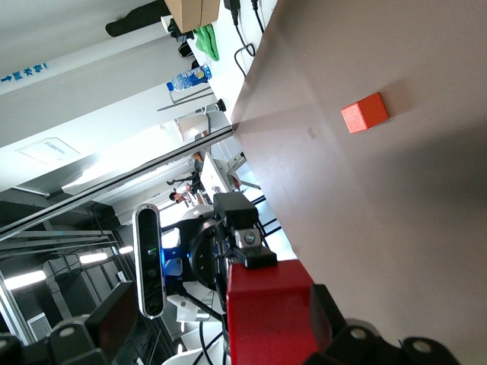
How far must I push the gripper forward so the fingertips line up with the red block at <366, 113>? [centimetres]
approx. 34.4 centimetres
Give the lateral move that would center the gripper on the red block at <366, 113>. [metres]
0.217 metres to the right
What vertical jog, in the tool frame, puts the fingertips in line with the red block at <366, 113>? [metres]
0.138 metres up
